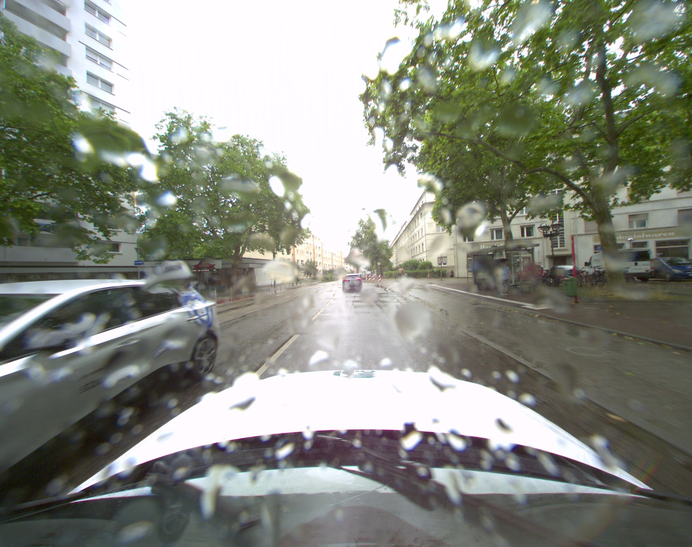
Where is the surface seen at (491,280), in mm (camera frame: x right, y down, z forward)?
(8931, 524, 16402)

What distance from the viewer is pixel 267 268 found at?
4249 cm

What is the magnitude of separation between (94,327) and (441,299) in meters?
13.7

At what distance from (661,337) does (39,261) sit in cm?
4214

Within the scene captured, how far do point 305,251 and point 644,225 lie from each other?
67.0 m

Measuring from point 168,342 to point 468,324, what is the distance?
285 inches

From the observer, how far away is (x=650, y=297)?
9429 mm

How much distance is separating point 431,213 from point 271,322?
1265cm

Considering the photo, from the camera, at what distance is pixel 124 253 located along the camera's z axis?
32.1 metres

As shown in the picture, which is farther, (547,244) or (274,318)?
(547,244)

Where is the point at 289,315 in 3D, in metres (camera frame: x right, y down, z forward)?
(-2.41, 1.68, 10.09)

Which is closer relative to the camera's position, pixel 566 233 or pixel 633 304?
pixel 633 304

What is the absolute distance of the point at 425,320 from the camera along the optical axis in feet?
27.6

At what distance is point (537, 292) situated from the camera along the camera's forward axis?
43.9ft

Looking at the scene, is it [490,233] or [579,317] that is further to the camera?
[490,233]

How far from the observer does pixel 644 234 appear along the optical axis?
2888 cm

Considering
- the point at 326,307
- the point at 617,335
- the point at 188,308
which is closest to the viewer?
the point at 188,308

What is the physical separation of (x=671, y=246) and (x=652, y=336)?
121ft

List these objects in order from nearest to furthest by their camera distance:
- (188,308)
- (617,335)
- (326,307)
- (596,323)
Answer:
(188,308) < (617,335) < (596,323) < (326,307)

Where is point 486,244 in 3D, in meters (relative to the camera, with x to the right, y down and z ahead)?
(18.61, -3.72, 35.62)

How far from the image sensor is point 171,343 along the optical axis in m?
3.19

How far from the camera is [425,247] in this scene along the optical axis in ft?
161

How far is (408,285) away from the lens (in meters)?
25.8
